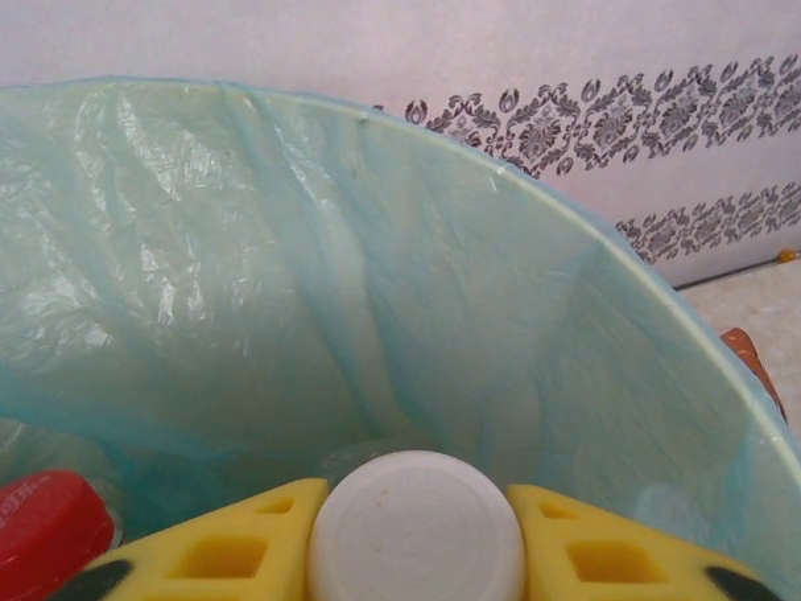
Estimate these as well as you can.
Question: Bucketing x into two bins where bin 0 is the left half, which does the part of the pale teal bag at [256, 284] fall in, column 0 or column 1?
[A] column 1
[B] column 0
Answer: B

Question: Which half of the frame is the worse place to drop a tool that must not touch the part of the pale teal bag at [256, 284], left or right?
[A] right
[B] left
Answer: B

